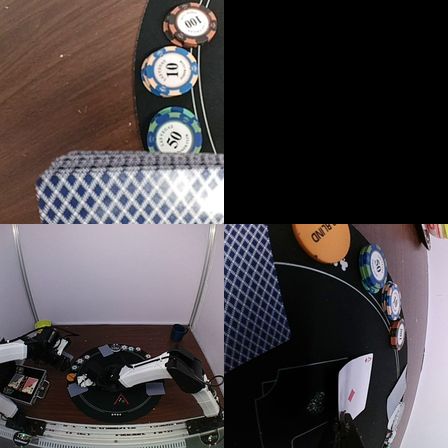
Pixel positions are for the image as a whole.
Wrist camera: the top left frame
> Can you tell how far the deck near (151, 220) is from the camera?
A) 2.1 inches
B) 1.4 inches
A)
> Less than 5 inches from the camera: is that where the spot at (121, 1) is?
A) No
B) Yes
A)
> What's the range from the camera to the spot at (184, 5)?
A) 2.7 inches
B) 4.3 inches
C) 7.0 inches
C)
> quick q: the spot at (67, 121) farther from cam than the spot at (204, 35)?
A) No
B) Yes
B)
> Figure out whether the spot at (69, 160) or the spot at (7, 62) is nearer the camera.
A) the spot at (7, 62)
B) the spot at (69, 160)
B)
> Let me know the depth of the spot at (8, 83).
A) 69.4 inches
B) 34.8 inches
C) 17.5 inches
D) 8.8 inches
D)
> Please give distance of the deck near (151, 220) from the spot at (7, 62).
A) 5.6 inches
B) 8.8 inches
B)
